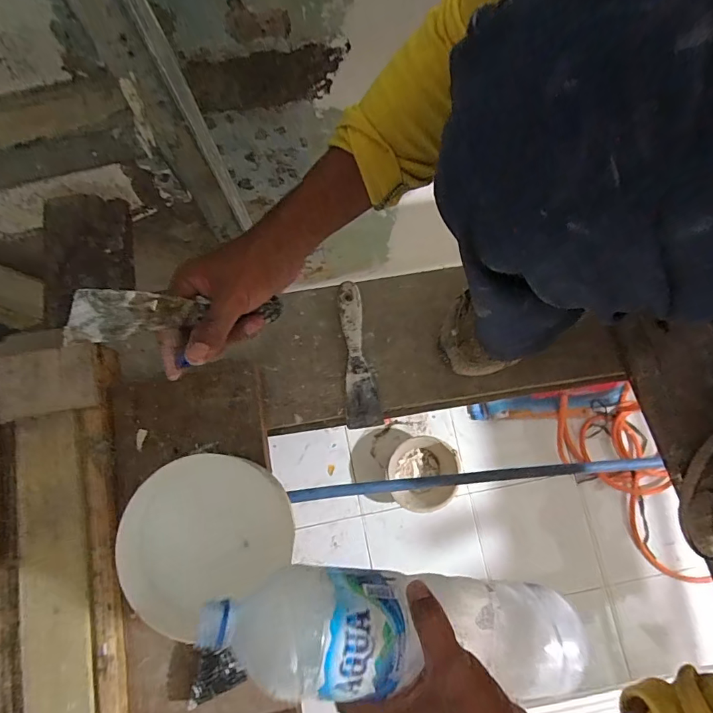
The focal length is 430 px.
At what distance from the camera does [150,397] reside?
0.542m

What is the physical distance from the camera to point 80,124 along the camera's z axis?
0.375 metres

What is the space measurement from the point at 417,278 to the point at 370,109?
0.892 feet

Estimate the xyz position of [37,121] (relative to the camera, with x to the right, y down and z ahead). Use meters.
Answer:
(-0.276, -0.203, 0.376)

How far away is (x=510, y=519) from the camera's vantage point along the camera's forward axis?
1.661 meters

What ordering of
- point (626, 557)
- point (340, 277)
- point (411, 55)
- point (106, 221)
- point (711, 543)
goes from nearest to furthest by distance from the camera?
point (411, 55) < point (711, 543) < point (106, 221) < point (340, 277) < point (626, 557)

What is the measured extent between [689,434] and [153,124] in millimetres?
655

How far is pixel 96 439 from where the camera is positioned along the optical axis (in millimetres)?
511

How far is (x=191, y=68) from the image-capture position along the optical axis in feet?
1.795

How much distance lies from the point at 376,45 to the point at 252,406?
498 mm

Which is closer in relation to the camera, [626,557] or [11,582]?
[11,582]

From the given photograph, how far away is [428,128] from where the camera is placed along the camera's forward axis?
357 mm

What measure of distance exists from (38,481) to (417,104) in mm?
557

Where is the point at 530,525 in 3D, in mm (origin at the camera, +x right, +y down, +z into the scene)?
(663, 642, 1656)

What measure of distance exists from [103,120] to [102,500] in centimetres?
39.8

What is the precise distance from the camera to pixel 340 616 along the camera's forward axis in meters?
0.309

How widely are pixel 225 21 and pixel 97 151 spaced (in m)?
0.247

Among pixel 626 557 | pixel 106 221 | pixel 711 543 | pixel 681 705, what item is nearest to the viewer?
pixel 681 705

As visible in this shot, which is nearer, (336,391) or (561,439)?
(336,391)

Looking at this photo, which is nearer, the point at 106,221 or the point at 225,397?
the point at 225,397

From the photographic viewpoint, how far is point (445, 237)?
1278 mm

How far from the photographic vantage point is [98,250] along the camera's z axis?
0.678m

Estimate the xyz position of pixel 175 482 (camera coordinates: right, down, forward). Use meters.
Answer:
(-0.192, 0.133, 0.459)
